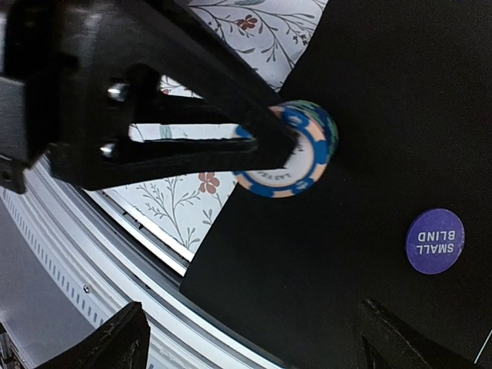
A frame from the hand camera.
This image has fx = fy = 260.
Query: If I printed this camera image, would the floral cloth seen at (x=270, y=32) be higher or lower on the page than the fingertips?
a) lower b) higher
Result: b
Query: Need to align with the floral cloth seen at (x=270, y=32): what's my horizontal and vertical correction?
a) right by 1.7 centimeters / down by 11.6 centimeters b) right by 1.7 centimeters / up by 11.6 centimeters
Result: b
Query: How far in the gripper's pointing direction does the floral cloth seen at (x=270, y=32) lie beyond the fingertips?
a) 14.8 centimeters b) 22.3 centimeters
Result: a
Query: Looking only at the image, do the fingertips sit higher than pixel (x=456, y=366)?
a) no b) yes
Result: b
